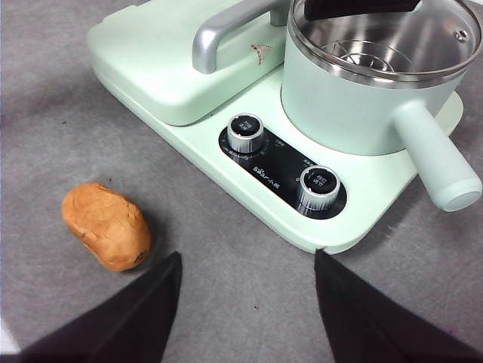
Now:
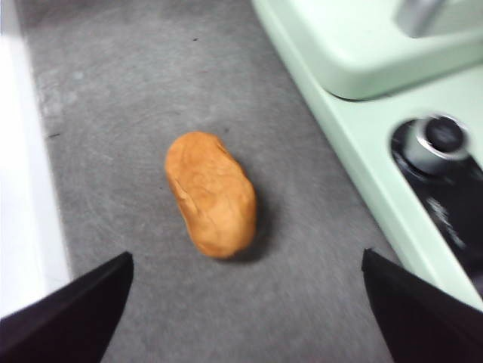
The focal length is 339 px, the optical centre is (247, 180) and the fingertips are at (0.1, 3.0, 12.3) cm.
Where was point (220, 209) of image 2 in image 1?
[114, 228]
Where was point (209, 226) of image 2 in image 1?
[109, 243]
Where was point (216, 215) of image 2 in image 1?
[112, 234]
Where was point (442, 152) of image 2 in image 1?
[248, 136]
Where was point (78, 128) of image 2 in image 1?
out of view
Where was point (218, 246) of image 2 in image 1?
[122, 256]
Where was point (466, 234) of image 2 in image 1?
[280, 180]
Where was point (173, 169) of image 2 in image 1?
[69, 215]
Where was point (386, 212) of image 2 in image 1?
[238, 193]
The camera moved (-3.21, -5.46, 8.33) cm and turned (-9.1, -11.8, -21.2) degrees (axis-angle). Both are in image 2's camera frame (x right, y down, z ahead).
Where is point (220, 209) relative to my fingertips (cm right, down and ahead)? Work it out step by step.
Match in image 1: (114, 228)
Lens distortion: small
With the camera's turn undone = (114, 228) rotated by (9.1, 11.8, 21.2) degrees = (190, 138)
Disparity in y = 138 - 209 = -71 px
Pixels from centre = 138 - 180 = -42 px
Depth = (focal length · move down - pixels from centre · move ahead) / disparity = (339 · (-5.46) - (-42) · 8.33) / (-71) = (-1850.94 - (-349.86)) / (-71) = -1501.08 / (-71) = 21.1 cm
Right of the camera = (x - centre x) · depth / focal length = (220 - 247) · 21.1 / 339 = -1.7 cm
Down from the camera = (y - centre y) · depth / focal length = (209 - 180) · 21.1 / 339 = 1.8 cm
Offset = (right, down, depth) - fingertips = (-1.7, 1.8, 21.1) - (0.1, 3.0, 12.3) = (-1.8, -1.2, 8.8) cm
Would the fingertips close on that exact spot? no
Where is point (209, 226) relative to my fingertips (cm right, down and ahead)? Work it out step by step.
Match in image 1: (109, 243)
Lens distortion: small
With the camera's turn undone = (109, 243) rotated by (9.1, 11.8, 21.2) degrees = (182, 149)
Disparity in y = 149 - 226 = -77 px
Pixels from centre = 149 - 180 = -31 px
Depth = (focal length · move down - pixels from centre · move ahead) / disparity = (339 · (-5.46) - (-31) · 8.33) / (-77) = (-1850.94 - (-258.23)) / (-77) = -1592.71 / (-77) = 20.7 cm
Right of the camera = (x - centre x) · depth / focal length = (209 - 247) · 20.7 / 339 = -2.3 cm
Down from the camera = (y - centre y) · depth / focal length = (226 - 180) · 20.7 / 339 = 2.8 cm
Offset = (right, down, depth) - fingertips = (-2.3, 2.8, 20.7) - (0.1, 3.0, 12.3) = (-2.4, -0.2, 8.4) cm
Would the fingertips close on that exact spot? no
